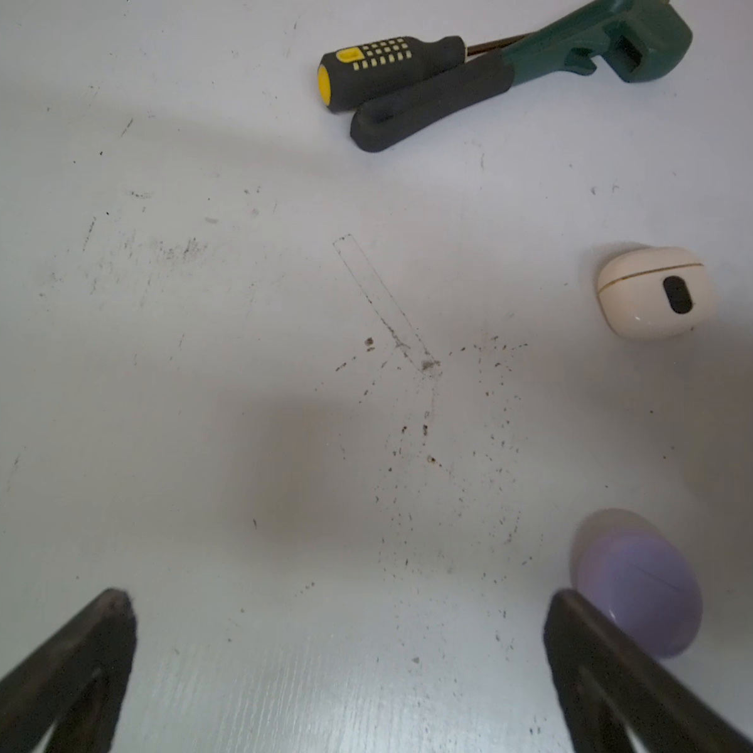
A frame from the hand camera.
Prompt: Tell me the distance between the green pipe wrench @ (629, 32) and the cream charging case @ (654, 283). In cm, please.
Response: ~16.4 cm.

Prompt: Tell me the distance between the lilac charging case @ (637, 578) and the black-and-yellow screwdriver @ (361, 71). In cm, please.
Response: ~27.7 cm.

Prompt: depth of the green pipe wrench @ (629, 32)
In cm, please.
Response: ~25.9 cm.

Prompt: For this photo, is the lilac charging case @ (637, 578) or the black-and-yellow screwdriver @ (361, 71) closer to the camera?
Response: The lilac charging case.

